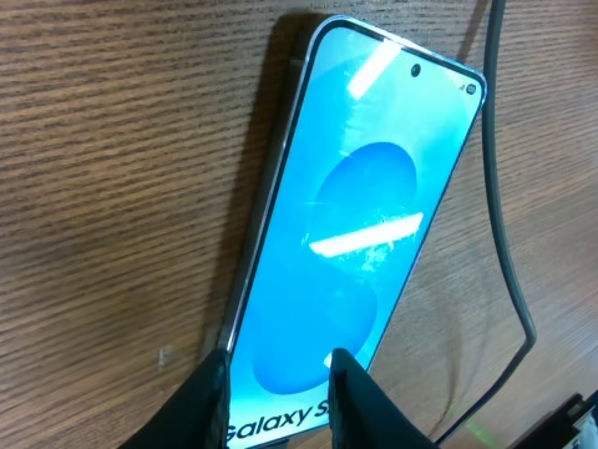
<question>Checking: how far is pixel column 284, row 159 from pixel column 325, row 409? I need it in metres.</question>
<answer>0.109m</answer>
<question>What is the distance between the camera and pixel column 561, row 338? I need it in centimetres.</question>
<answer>34.8cm</answer>
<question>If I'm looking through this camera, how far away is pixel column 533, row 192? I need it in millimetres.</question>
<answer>203mm</answer>
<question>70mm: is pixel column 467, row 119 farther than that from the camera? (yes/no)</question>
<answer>Yes</answer>
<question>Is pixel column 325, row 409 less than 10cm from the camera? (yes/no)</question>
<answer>No</answer>
